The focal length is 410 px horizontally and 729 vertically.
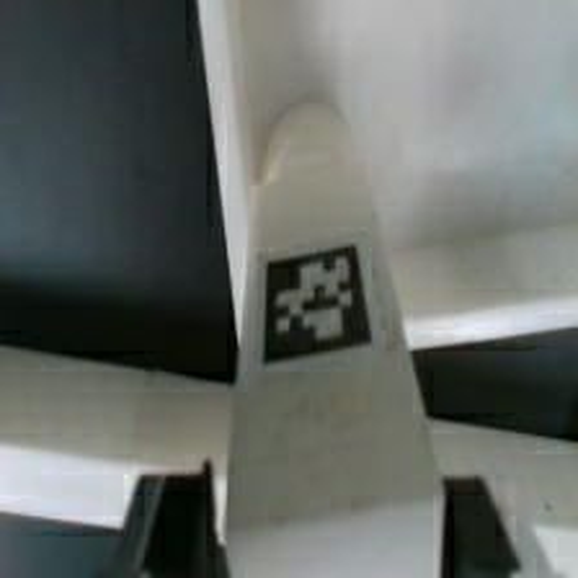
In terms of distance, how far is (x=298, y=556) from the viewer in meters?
0.061

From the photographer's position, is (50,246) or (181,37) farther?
(50,246)

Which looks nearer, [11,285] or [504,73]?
[504,73]

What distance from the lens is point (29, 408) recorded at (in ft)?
0.502

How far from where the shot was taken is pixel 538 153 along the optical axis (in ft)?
0.469

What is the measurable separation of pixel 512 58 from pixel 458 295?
4.7 cm

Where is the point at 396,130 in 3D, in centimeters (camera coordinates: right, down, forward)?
(3.5, -3.0, 13.9)

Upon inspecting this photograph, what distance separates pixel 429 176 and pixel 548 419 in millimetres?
93

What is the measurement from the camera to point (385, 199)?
14.7 centimetres

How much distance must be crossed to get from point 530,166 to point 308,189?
87 millimetres

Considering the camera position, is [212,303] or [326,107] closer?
[326,107]

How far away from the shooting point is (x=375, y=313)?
80 millimetres

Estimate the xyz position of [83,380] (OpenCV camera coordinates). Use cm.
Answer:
(-8.3, 2.1, 16.2)

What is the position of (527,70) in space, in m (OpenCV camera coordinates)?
(0.077, -0.039, 0.134)

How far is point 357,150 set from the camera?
0.140 meters

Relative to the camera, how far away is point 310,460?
64 mm

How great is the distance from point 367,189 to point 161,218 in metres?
0.080

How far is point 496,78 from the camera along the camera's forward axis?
135 millimetres

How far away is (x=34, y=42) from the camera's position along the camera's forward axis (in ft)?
0.423

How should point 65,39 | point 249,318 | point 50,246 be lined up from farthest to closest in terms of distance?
point 50,246 > point 65,39 > point 249,318

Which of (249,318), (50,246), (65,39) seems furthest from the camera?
(50,246)

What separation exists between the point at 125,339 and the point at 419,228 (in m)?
0.118

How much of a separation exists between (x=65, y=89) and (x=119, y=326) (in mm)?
54
